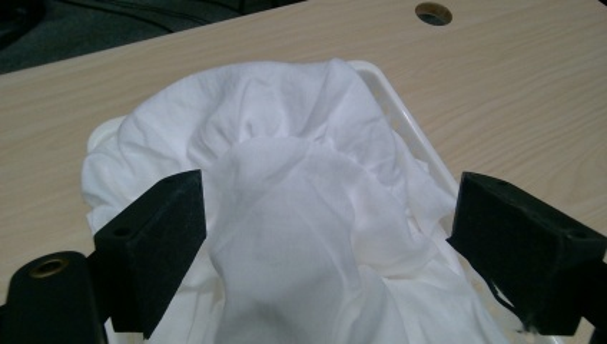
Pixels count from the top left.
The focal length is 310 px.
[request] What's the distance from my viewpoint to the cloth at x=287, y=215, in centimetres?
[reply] 15.3 cm, roughly.
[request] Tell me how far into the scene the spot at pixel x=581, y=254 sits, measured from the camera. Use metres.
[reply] Approximately 0.062 m.
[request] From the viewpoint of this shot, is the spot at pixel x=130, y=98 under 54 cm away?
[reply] Yes
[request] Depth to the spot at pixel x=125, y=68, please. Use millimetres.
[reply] The spot at pixel x=125, y=68 sits about 341 mm away.
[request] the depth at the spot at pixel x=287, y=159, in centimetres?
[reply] I'd say 16.5 cm.
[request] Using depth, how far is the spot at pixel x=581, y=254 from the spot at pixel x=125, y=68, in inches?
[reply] 15.7 in or so.
